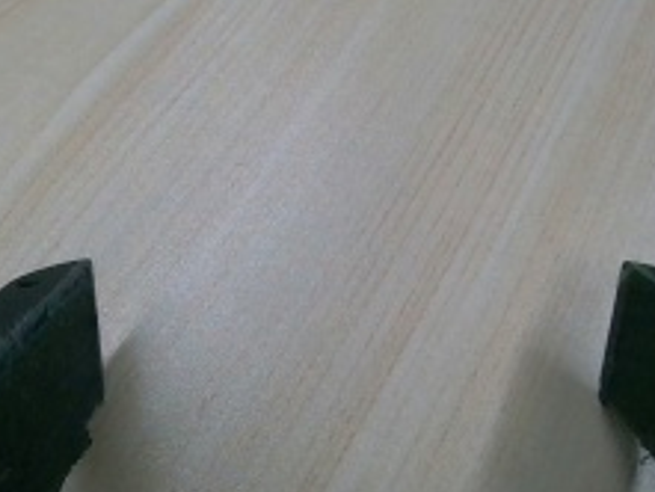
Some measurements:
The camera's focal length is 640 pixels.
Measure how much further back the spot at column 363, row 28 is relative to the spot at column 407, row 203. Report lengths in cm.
2.2

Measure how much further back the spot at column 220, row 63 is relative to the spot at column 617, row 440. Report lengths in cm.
3.4

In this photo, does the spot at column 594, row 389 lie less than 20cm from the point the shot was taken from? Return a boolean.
True

